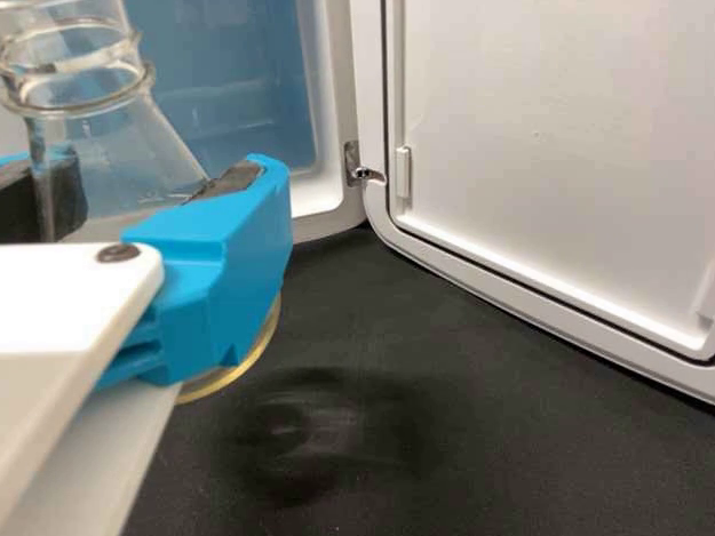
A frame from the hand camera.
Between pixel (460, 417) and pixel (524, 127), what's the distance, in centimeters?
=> approx. 15.0 cm
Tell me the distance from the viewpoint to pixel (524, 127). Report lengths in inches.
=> approx. 9.9 in
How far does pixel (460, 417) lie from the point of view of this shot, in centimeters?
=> approx. 25.3 cm
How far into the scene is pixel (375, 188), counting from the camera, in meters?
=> approx. 0.349 m
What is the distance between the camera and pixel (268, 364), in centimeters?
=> approx. 29.3 cm
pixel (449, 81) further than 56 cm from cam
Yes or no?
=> no
